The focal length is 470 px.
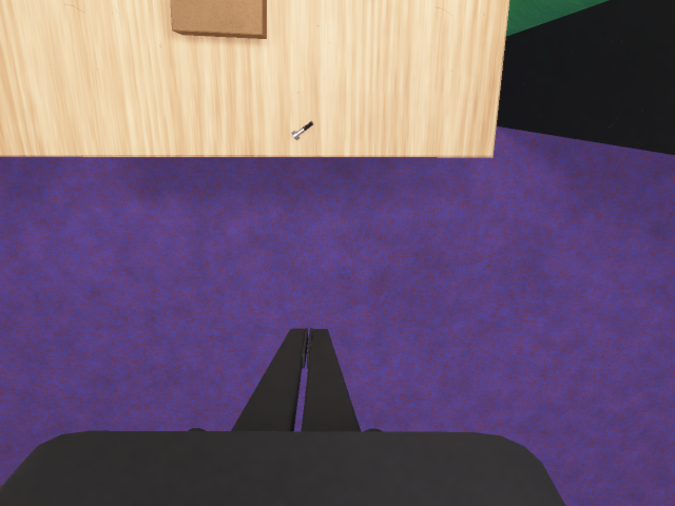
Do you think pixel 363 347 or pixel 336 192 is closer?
pixel 336 192

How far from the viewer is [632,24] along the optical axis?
2.124 feet

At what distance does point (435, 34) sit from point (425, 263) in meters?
0.91

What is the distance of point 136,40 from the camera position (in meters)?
0.41

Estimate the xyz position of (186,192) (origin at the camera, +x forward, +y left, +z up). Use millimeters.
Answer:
(1216, 393, 157)

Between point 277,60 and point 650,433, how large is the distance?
166.6 cm

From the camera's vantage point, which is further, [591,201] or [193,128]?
[591,201]

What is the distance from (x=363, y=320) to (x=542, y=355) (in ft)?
1.79

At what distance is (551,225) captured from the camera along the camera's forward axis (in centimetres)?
126.2

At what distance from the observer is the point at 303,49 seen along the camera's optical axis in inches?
16.51

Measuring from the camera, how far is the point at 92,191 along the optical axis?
1211 millimetres

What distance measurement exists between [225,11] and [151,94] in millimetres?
105

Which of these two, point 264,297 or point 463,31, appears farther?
point 264,297

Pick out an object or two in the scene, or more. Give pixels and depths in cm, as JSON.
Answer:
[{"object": "bolt", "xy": [302, 131], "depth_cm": 43.5}]

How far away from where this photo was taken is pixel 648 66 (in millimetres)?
616

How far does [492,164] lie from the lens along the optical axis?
1209mm

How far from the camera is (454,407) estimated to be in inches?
56.64

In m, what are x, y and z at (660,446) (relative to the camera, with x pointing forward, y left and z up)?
(1.500, -1.035, -0.620)
